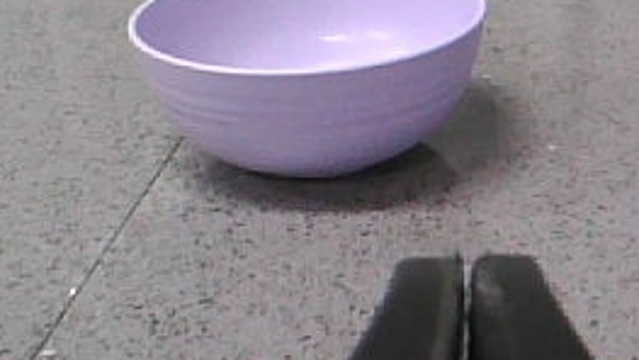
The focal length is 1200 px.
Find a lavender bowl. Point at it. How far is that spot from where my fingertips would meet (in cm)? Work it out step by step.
Where the fingertips would meet: at (470, 346), depth ≈ 12.0 cm
Lavender bowl: at (253, 96), depth ≈ 39.9 cm
Ahead = object depth − fingertip depth = 39.9 − 12.0 = 27.9 cm
Right of the fingertips ≈ -7.1 cm
Down from the fingertips ≈ -1.3 cm
Straight-line distance = √(ahead² + right² + down²) = √(27.9² + (-7.1)² + (-1.3)²) = 28.8 cm
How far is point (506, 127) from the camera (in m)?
0.489
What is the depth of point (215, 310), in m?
0.370
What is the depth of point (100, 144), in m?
0.484
